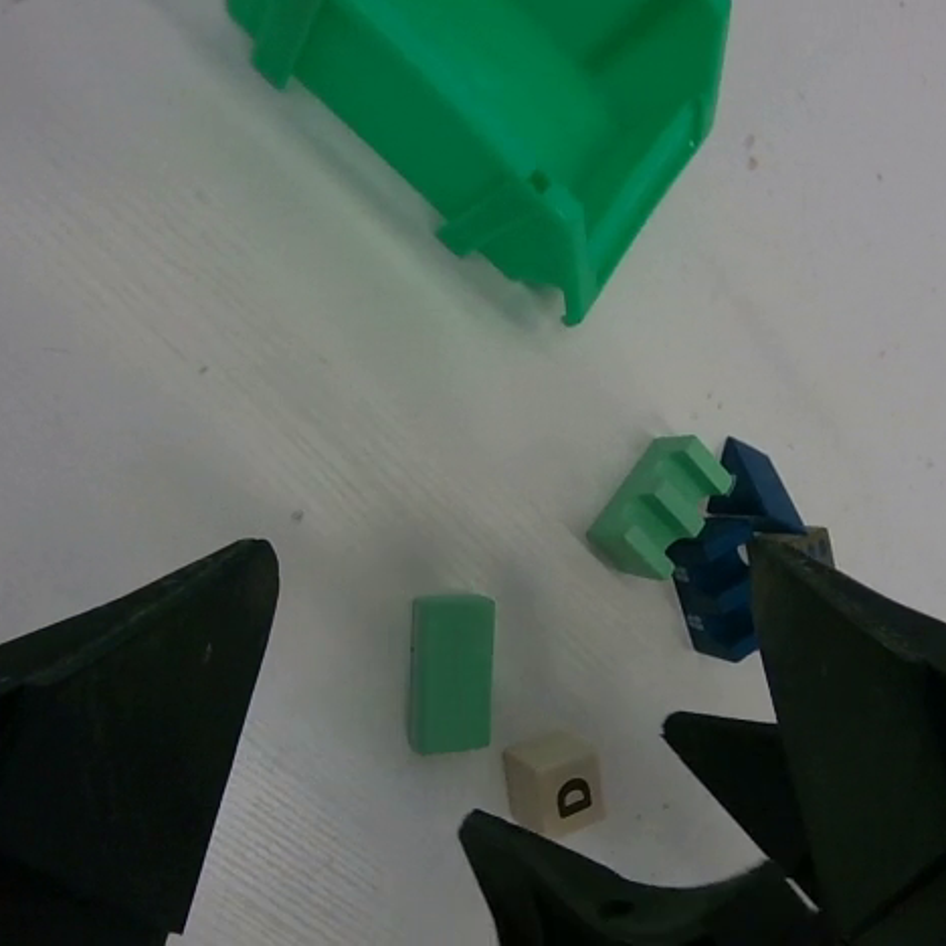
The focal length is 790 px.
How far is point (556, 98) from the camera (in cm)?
34.7
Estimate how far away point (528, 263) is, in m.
0.31
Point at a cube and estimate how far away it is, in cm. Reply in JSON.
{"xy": [554, 781], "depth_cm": 30.9}
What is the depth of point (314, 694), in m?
0.30
